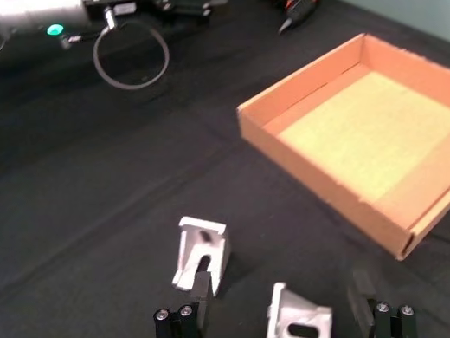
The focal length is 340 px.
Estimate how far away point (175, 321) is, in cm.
13.2
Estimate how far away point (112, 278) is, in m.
0.27
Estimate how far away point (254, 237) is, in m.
0.29
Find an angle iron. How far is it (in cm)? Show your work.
Position in the image: (298, 321)
Edges: (267, 316), (331, 320)
Apparent span = √((331 - 267)² + (320 - 316)²) = 64 px
Physical span ≈ 4.5 cm
Distance from the camera = focal length × physical span / apparent span = 340 × 4.5 / 64 = 23.9 cm
